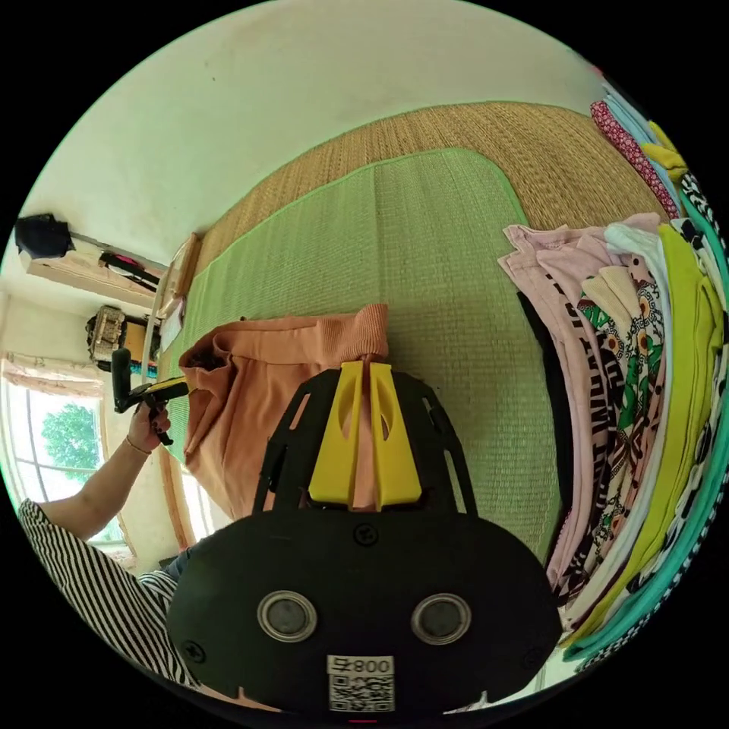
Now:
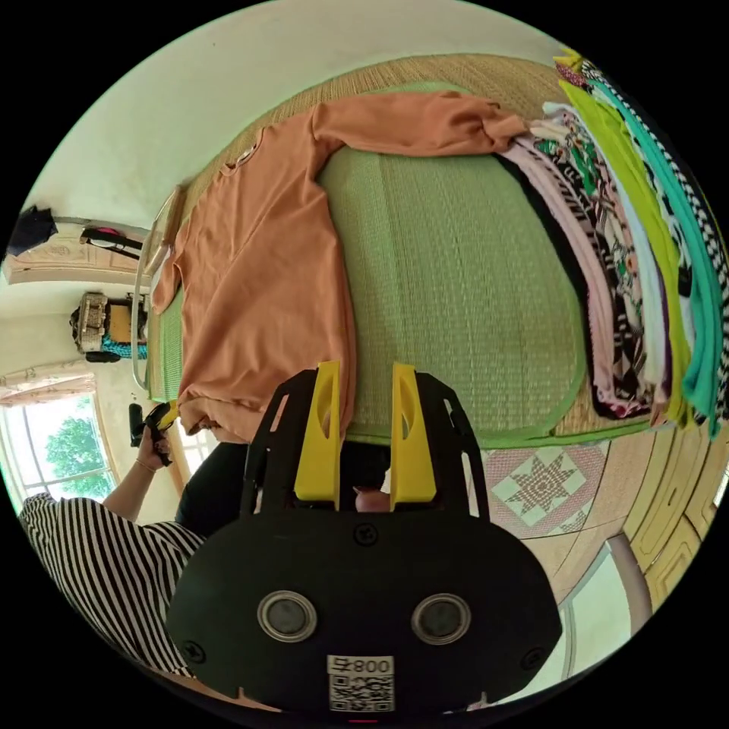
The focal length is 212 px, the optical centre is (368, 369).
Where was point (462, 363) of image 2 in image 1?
hidden
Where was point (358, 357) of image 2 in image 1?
hidden
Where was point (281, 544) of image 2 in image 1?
on the gripper
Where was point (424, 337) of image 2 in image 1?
hidden
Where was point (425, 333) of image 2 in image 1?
hidden
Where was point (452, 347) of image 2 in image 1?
hidden
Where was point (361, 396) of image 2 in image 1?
hidden
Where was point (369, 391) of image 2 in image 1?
hidden
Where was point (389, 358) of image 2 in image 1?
hidden
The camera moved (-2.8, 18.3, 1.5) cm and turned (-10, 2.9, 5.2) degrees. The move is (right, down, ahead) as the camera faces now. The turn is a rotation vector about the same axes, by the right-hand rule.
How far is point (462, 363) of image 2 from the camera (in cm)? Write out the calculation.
Match in image 1: hidden, so can't triangulate
Depth: about 22.4 cm
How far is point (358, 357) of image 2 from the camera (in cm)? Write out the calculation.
Match in image 1: hidden, so can't triangulate
Depth: about 27.2 cm
